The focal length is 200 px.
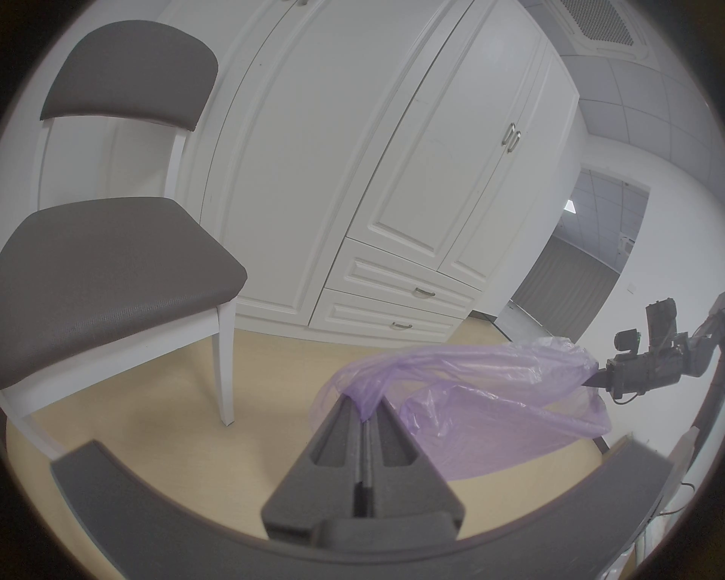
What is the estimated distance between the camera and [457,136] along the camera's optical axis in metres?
0.46

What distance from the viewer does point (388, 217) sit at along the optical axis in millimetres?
564

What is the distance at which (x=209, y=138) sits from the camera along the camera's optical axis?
0.31 meters

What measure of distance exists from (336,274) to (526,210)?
905 millimetres

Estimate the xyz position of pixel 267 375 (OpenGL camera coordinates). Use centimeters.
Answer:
(-29.9, -26.7, -55.6)

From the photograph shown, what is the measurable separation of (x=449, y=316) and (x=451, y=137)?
77.1 centimetres

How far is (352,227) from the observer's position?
550mm

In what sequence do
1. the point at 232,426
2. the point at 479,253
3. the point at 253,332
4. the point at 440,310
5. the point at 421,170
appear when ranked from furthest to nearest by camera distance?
the point at 440,310 → the point at 479,253 → the point at 253,332 → the point at 421,170 → the point at 232,426

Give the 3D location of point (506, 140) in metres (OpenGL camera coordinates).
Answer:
(0.524, 0.543, -0.491)

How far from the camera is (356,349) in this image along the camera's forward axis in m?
0.85

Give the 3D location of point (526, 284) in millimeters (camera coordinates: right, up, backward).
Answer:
(5119, 215, -4952)

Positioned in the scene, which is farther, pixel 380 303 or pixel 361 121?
pixel 380 303

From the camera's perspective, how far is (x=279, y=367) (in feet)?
1.98

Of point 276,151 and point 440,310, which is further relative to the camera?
point 440,310

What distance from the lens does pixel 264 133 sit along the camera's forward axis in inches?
13.78

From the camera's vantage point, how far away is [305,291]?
626 mm

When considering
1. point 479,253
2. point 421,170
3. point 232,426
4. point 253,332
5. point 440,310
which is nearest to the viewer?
point 232,426

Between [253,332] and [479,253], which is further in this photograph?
[479,253]

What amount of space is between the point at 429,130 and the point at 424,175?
0.13 m

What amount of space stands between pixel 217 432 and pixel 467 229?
1.00m

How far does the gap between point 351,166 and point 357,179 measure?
37 mm

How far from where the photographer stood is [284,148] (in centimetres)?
38.4

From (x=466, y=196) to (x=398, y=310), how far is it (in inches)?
19.80
